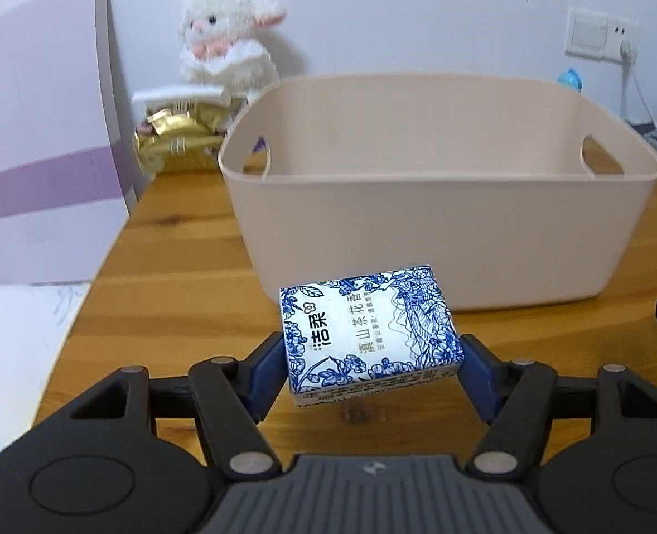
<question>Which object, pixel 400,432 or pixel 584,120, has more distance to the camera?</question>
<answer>pixel 584,120</answer>
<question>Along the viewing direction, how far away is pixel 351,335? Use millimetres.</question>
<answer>143</answer>
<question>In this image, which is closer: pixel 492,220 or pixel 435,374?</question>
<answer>pixel 435,374</answer>
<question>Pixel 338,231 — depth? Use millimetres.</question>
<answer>229</answer>
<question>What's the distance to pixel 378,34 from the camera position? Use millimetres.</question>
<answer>589</answer>
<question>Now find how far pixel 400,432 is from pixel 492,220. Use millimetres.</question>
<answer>132</answer>
